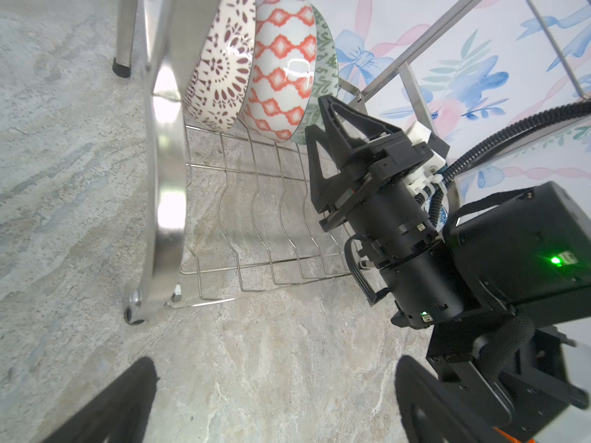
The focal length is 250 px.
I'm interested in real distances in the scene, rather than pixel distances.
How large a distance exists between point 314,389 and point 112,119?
32.8 cm

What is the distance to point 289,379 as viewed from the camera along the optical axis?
0.833ft

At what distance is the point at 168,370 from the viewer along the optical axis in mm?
188

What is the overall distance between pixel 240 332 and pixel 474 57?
0.62 m

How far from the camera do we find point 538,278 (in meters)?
0.14

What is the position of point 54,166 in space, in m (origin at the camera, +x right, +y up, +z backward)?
(-0.192, 0.041, -0.183)

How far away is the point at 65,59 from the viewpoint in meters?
0.21

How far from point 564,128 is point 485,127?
0.16 m

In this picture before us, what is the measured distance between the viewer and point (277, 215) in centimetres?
31.7

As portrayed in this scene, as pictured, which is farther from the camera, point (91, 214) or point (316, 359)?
point (316, 359)

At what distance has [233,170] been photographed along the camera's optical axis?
0.29 metres

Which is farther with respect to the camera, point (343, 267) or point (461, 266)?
point (343, 267)

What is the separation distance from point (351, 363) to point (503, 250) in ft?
0.75

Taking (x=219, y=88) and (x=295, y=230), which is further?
(x=295, y=230)

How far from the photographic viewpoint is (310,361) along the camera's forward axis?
277mm

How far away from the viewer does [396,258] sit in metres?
0.19

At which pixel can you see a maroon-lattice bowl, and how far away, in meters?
(223, 65), 0.166 meters

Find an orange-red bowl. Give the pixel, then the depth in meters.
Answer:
[280, 69], 0.187 meters

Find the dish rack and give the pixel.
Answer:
[166, 183]

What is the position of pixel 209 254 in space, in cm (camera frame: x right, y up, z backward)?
(-8.7, -3.1, -24.2)
